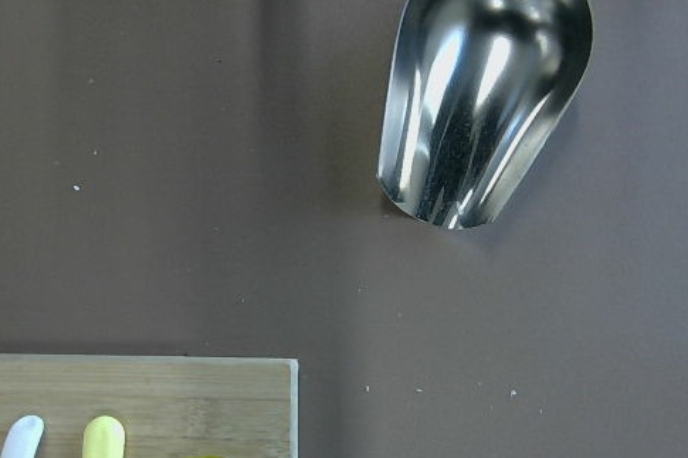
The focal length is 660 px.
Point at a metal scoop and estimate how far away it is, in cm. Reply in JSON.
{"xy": [492, 47], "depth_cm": 34.2}
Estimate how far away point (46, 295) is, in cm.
38.5
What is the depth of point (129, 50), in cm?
38.5
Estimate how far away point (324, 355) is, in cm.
37.1
